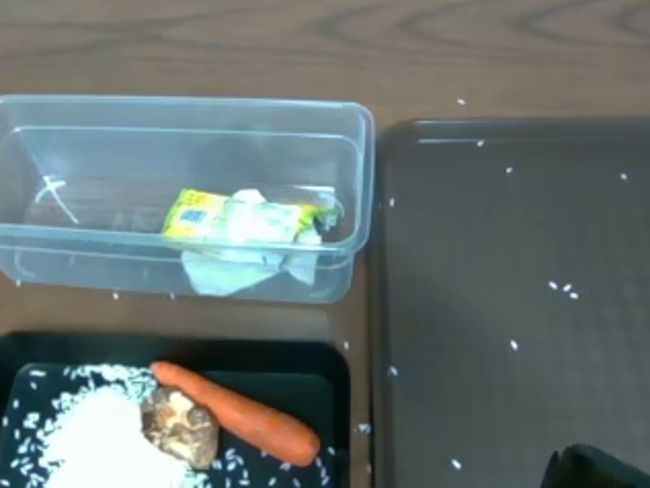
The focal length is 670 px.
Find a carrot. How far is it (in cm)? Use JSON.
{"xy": [257, 423], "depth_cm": 45.4}
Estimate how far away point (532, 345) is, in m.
0.483
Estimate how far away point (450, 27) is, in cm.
67.0
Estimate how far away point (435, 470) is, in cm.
44.6
